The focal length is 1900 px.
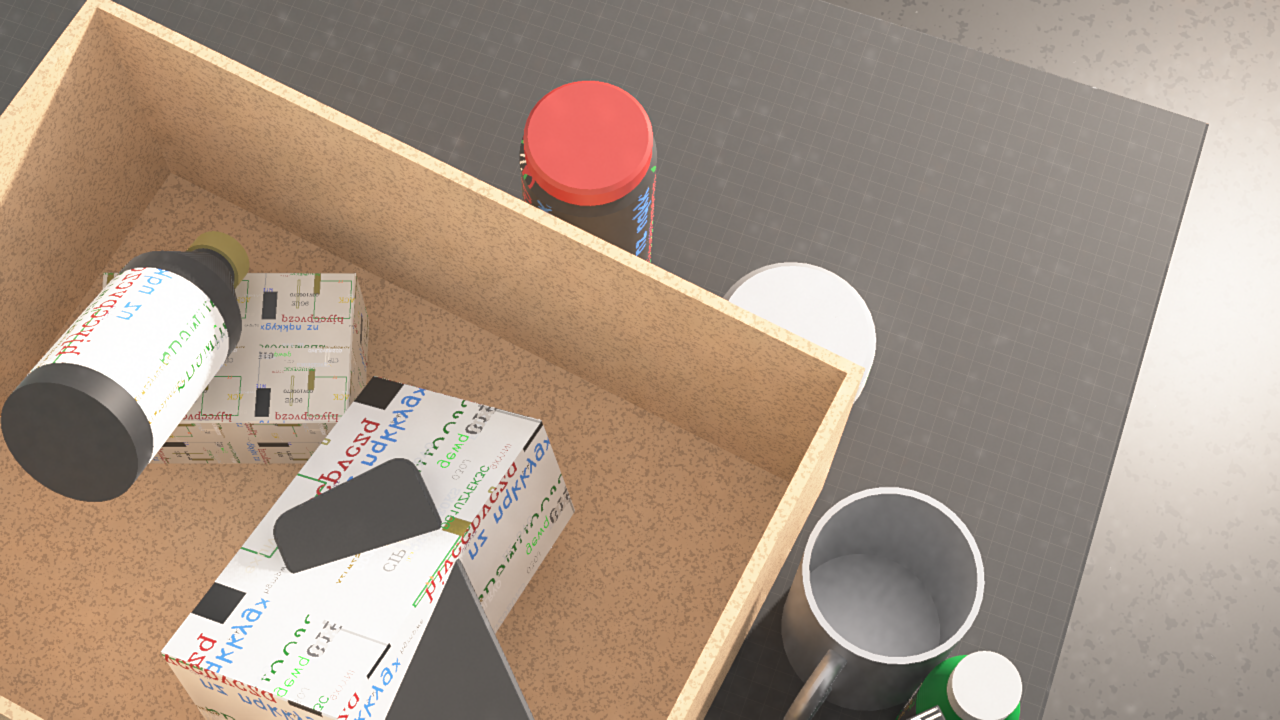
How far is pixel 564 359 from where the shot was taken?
0.990 meters

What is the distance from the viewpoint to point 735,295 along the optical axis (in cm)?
98.7

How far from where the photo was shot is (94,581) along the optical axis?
0.955 m

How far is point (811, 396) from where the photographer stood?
34.21 inches

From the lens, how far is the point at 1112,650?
160.0 centimetres

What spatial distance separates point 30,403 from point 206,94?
0.614 ft

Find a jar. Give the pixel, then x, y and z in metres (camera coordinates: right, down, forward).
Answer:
(592, 163), at (-0.022, -0.092, 0.885)

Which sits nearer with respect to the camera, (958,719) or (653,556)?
(958,719)

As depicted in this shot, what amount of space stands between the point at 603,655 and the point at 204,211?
0.327 meters

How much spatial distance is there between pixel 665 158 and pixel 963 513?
25.5 centimetres

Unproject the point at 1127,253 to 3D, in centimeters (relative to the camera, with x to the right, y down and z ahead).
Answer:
(26.7, -5.8, 104.0)

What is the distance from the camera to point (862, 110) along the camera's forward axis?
1.069 metres

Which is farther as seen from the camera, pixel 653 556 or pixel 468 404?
pixel 653 556

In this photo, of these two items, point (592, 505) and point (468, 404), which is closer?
point (468, 404)

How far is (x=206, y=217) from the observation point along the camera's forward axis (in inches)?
40.62

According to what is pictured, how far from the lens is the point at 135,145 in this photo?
0.987m

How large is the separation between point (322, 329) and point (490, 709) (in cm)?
22.6

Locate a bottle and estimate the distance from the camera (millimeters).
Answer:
[128,370], 818 millimeters

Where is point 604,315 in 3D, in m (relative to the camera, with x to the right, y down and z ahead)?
(-0.017, -0.021, 0.908)
